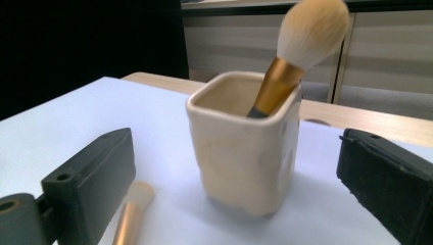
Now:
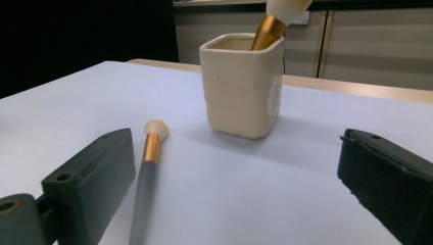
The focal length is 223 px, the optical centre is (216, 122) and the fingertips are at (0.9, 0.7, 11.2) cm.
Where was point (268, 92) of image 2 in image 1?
[278, 166]
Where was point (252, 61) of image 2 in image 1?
[255, 134]
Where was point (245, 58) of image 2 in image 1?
[246, 129]
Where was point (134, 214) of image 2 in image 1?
out of view
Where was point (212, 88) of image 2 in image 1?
[205, 154]
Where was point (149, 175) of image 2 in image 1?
out of view
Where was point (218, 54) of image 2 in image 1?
[209, 119]
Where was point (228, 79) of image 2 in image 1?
[223, 149]
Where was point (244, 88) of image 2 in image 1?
[245, 163]
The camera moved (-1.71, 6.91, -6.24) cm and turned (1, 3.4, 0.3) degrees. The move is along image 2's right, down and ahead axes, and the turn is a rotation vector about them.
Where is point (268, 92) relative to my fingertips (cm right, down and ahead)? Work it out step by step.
In image 1: (278, 166)
Lens distortion: small
Corrected for the turn = (278, 166) rotated by (-1, -3.4, -0.3) degrees = (264, 169)
Disparity in y = 169 - 92 = 77 px
Pixels from centre = 169 - 122 = 47 px
Depth = (focal length · move down - pixels from centre · move ahead) / disparity = (223 · 6.91 - 47 · (-6.24)) / 77 = (1540.93 - (-293.28)) / 77 = 1834.21 / 77 = 23.8 cm
Right of the camera = (x - centre x) · depth / focal length = (268 - 216) · 23.8 / 223 = 5.5 cm
Down from the camera = (y - centre y) · depth / focal length = (92 - 122) · 23.8 / 223 = -3.2 cm
Offset = (right, down, depth) - fingertips = (5.5, -3.2, 23.8) - (0.9, 0.7, 11.2) = (4.6, -3.9, 12.6) cm
Would the fingertips close on that exact spot? no
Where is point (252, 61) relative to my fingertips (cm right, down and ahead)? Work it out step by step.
In image 1: (255, 134)
Lens distortion: small
Corrected for the turn = (255, 134) rotated by (-1, -3.4, -0.3) degrees = (242, 138)
Disparity in y = 138 - 61 = 77 px
Pixels from centre = 138 - 122 = 16 px
Depth = (focal length · move down - pixels from centre · move ahead) / disparity = (223 · 6.91 - 16 · (-6.24)) / 77 = (1540.93 - (-99.84)) / 77 = 1640.77 / 77 = 21.3 cm
Right of the camera = (x - centre x) · depth / focal length = (252 - 216) · 21.3 / 223 = 3.4 cm
Down from the camera = (y - centre y) · depth / focal length = (61 - 122) · 21.3 / 223 = -5.8 cm
Offset = (right, down, depth) - fingertips = (3.4, -5.8, 21.3) - (0.9, 0.7, 11.2) = (2.5, -6.5, 10.1) cm
Would the fingertips close on that exact spot? no
